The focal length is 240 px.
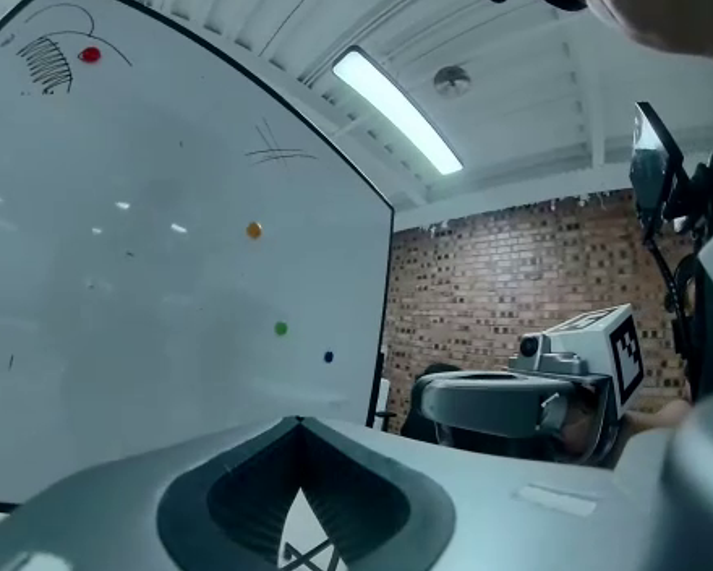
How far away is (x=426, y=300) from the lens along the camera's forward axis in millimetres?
2461

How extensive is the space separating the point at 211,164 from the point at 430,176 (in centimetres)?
263.7

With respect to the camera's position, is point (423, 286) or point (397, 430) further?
point (423, 286)

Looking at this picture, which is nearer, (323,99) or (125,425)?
(125,425)

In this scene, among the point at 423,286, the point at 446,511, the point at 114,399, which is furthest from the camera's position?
the point at 423,286

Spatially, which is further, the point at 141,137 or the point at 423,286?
the point at 423,286

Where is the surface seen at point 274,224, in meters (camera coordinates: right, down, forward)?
(-0.168, -0.131, 0.488)

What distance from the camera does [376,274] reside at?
0.865 m

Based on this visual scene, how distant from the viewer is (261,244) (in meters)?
0.460

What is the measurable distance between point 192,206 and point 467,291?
7.458 feet

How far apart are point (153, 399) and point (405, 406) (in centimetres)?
236.6

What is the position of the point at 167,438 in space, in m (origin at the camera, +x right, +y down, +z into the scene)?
(-0.293, 0.250, 0.274)

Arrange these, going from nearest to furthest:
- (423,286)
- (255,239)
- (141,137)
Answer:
(141,137) < (255,239) < (423,286)

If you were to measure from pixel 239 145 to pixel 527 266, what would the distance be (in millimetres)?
2220

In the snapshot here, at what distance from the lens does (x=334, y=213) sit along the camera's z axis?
0.669m

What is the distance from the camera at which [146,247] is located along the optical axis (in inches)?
10.82

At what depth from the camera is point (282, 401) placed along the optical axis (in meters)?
0.491

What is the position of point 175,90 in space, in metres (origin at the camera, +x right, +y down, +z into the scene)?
(-0.294, -0.359, 0.294)

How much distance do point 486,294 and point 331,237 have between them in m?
1.878

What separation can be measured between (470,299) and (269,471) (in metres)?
2.353

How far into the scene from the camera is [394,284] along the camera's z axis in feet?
9.083

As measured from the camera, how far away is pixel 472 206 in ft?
7.758

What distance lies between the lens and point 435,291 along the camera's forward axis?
2.427 meters
